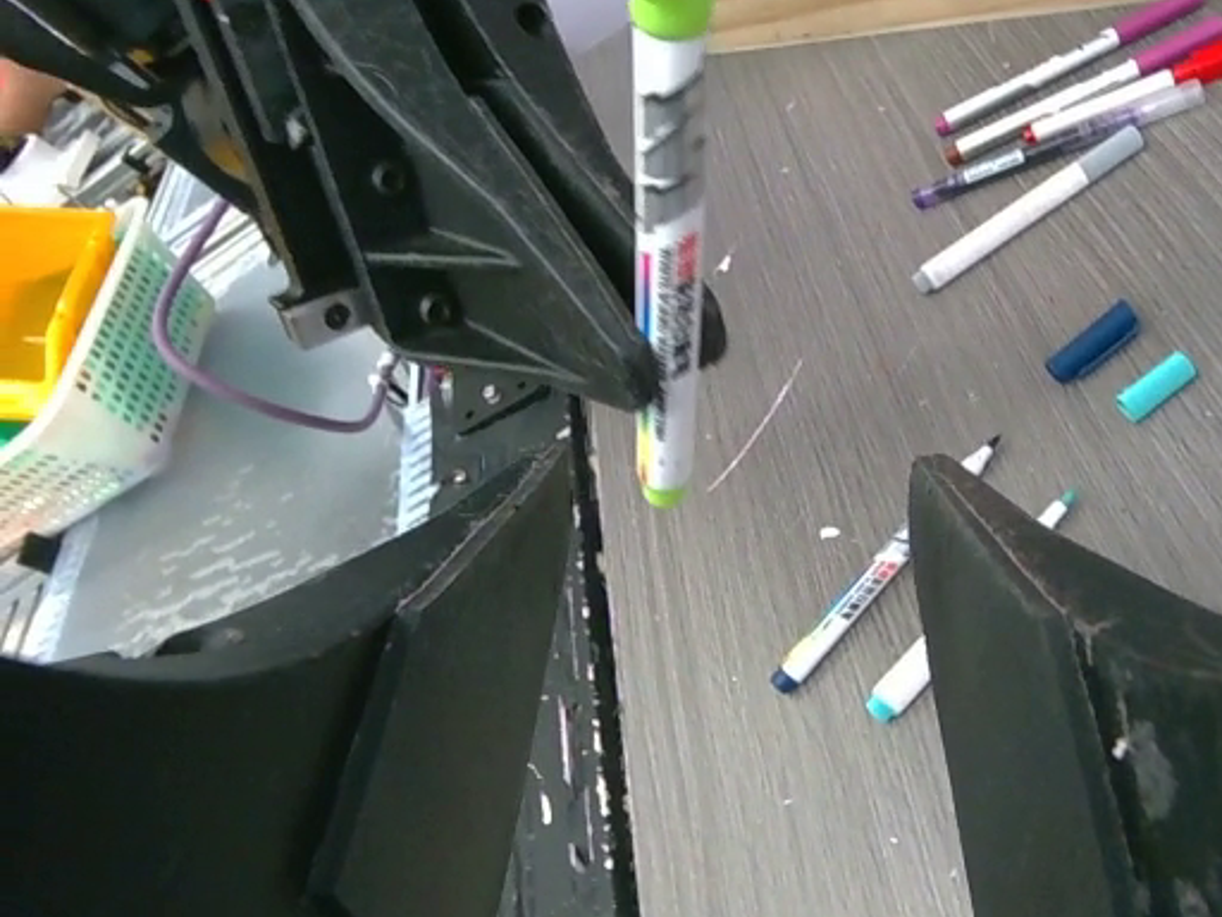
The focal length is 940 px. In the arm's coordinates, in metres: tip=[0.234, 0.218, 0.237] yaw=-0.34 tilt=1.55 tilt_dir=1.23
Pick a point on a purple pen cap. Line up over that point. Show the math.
Purple pen cap: at (1185, 1)
Where the gripper would land: (1053, 796)
Gap right in the picture ≈ 0.140 m
Gap up in the picture ≈ 0.341 m
Picture right, in the arm's axes = (cos(yaw), sin(yaw)) = (cos(-0.34), sin(-0.34)) = (0.943, -0.333)
Picture up, in the arm's axes = (-sin(yaw), cos(yaw)) = (0.333, 0.943)
Move = gap right × picture right + gap up × picture up = 0.140 × (0.943, -0.333) + 0.341 × (0.333, 0.943) = (0.246, 0.275) m
Target = tip + move = (0.234, 0.218) + (0.246, 0.275) = (0.480, 0.493) m
Distance to move = √(0.246² + 0.275²) = 0.369 m
Already lined up (within 0.02 m)? 0.369 ≥ 0.02, so no
